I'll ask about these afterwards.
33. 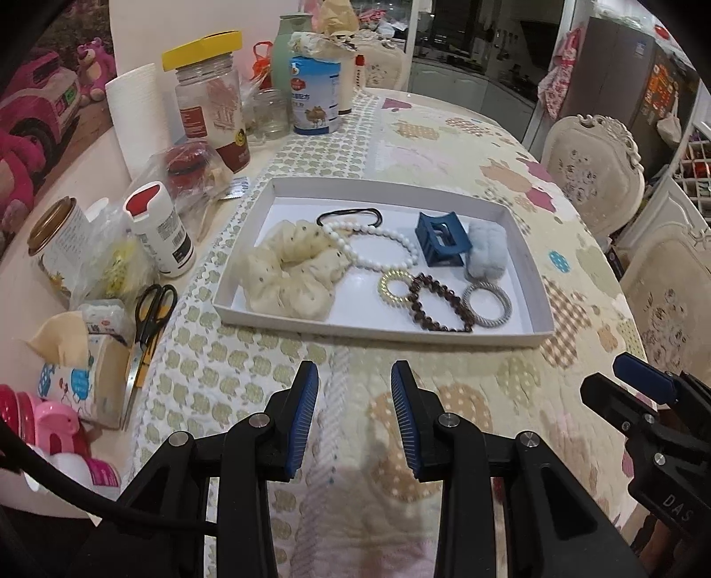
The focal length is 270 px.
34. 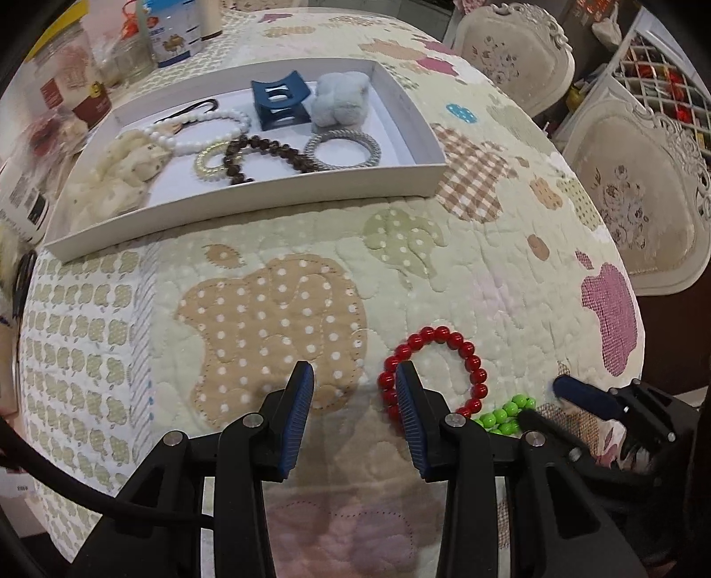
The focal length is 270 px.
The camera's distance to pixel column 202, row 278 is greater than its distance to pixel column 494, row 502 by 10.7 centimeters.
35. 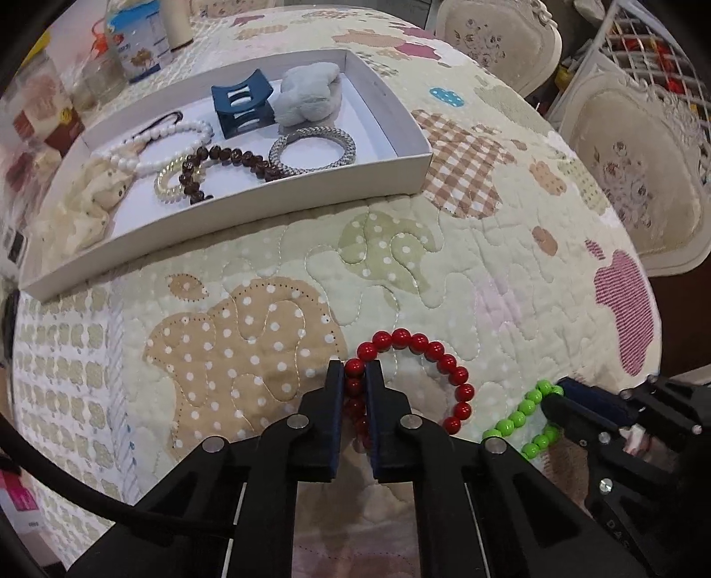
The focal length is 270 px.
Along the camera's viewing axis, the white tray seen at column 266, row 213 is 14.5 centimeters out.
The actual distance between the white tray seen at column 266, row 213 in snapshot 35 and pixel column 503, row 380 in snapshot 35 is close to 16.4 centimeters.
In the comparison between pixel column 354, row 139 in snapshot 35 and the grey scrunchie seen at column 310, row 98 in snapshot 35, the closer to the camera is the grey scrunchie seen at column 310, row 98 in snapshot 35.
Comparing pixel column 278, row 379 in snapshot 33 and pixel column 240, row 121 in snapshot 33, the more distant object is pixel column 240, row 121 in snapshot 33.
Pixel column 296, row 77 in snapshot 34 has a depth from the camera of 19.1 centimeters.
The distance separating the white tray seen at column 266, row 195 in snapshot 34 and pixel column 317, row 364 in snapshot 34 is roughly 10.6 centimeters.
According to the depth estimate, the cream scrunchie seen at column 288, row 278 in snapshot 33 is 24.1 centimeters from the camera.
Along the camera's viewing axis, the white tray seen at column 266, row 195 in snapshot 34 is 15.6 centimeters out.
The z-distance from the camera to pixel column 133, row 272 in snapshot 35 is 13.5 centimeters.
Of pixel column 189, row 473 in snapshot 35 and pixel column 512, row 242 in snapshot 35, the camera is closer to pixel column 189, row 473 in snapshot 35.
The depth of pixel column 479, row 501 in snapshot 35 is 5.7 centimeters.
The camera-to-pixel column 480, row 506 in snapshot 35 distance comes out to 5.6 centimeters.
